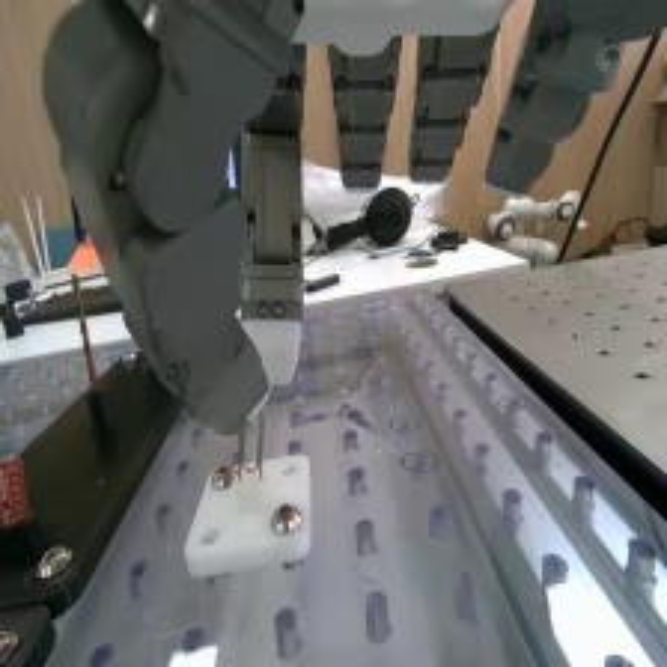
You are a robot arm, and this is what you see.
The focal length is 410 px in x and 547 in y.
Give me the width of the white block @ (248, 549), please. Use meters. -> 0.039 meters
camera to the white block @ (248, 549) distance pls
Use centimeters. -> 12.4 centimeters
